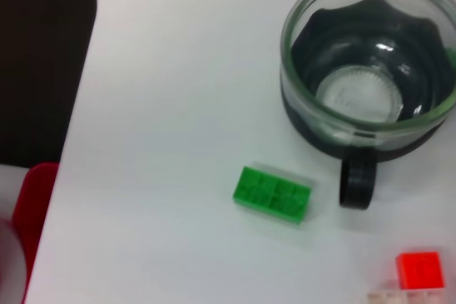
- If a crop box centered on the green block at (274, 194) were slid until it was centered on the small red block at (419, 269), would it slide left or right? Answer in JSON.
- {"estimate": "right"}
- Which of the image's two halves, left or right, should you print if you want the small red block at (419, 269) out of the print? Answer in JSON.
- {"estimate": "left"}
